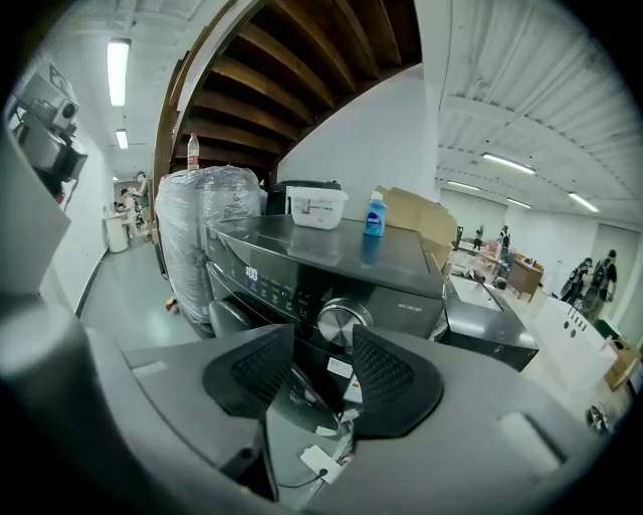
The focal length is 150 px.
farther one between pixel (271, 141) and pixel (450, 174): Pixel (450, 174).
range to pixel (374, 249): 0.26 m.
lens-to-pixel (355, 146) distance: 1.36 m.
shallower of pixel (450, 161) and pixel (389, 118): Pixel (389, 118).
distance camera to pixel (405, 169): 1.26 m.
distance pixel (374, 249) to pixel (450, 174): 5.56 m.
